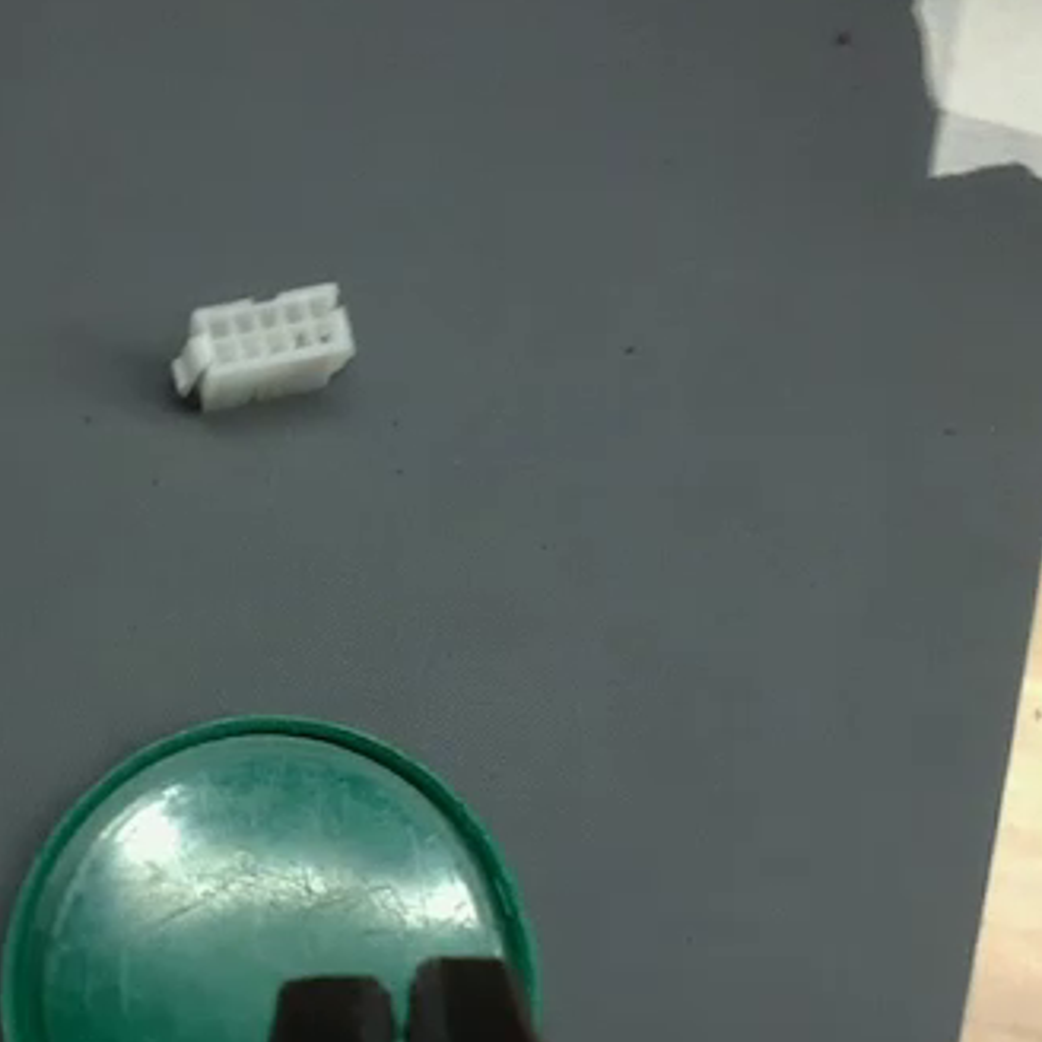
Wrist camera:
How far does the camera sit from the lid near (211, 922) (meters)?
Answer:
0.311 meters
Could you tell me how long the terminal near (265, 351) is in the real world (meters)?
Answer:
0.030 meters
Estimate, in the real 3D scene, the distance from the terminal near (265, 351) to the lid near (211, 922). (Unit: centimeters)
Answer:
9.3 centimeters
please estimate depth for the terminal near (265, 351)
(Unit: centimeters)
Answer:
31.2 centimeters
